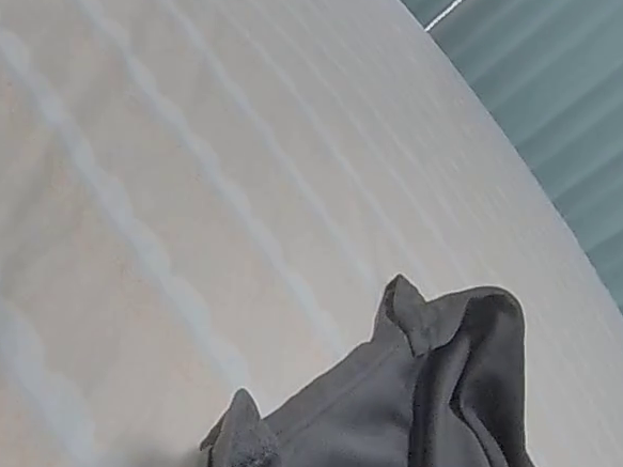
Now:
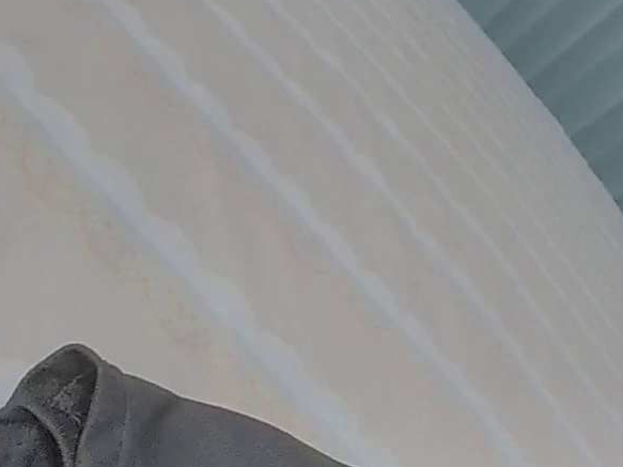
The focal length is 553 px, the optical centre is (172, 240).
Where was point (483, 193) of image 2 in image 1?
[506, 265]
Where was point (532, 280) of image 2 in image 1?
[537, 330]
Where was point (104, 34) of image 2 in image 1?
[302, 121]
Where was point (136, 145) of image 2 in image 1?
[326, 186]
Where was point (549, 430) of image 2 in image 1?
[544, 419]
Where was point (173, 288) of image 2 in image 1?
[350, 259]
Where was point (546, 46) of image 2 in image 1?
[570, 170]
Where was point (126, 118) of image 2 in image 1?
[319, 170]
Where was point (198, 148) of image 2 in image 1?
[351, 194]
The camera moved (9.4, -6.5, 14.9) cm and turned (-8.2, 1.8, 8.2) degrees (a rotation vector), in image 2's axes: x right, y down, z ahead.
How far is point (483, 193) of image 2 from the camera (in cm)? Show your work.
Match in image 1: (506, 265)
Lens distortion: too large to triangulate
Depth by eye ≈ 40.3 cm
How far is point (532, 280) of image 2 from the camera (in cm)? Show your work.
Match in image 1: (537, 330)
Lens distortion: too large to triangulate
Depth by eye ≈ 37.9 cm
